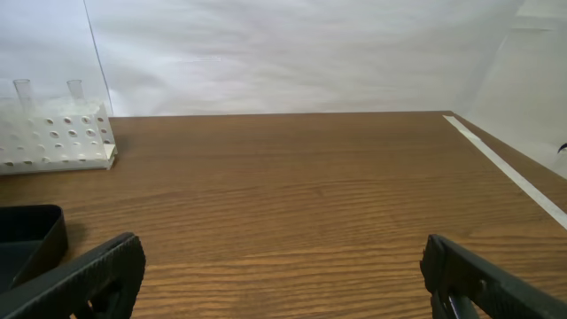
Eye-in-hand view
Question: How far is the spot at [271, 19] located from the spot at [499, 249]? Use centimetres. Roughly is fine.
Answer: 50 centimetres

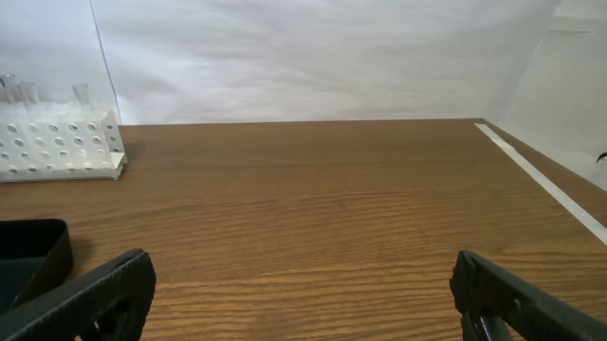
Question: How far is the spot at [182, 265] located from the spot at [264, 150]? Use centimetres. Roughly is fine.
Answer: 26 centimetres

